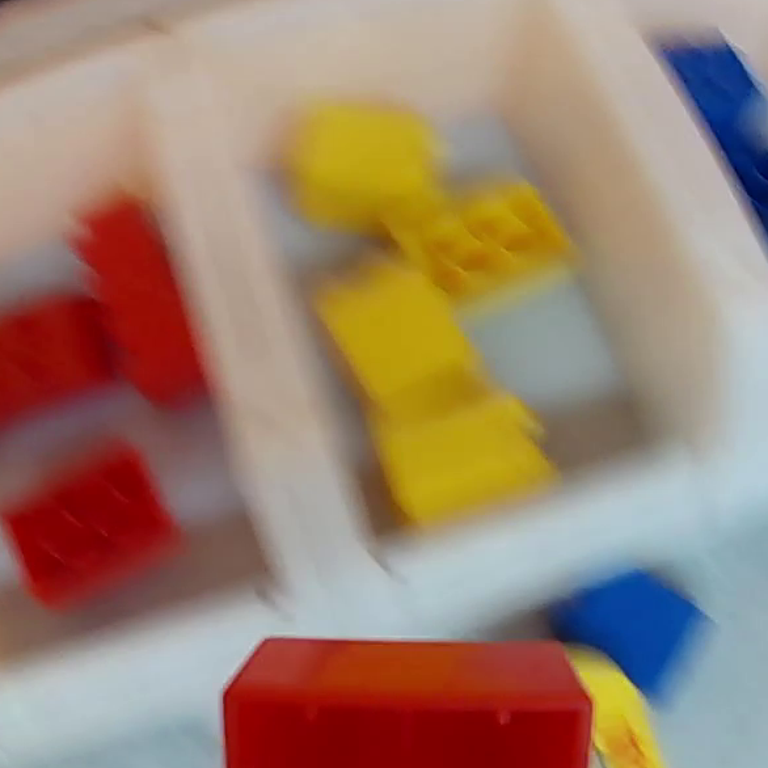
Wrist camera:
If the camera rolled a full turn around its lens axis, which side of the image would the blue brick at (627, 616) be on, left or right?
Right.
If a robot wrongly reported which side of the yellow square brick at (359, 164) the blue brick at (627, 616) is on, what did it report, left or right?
Left.
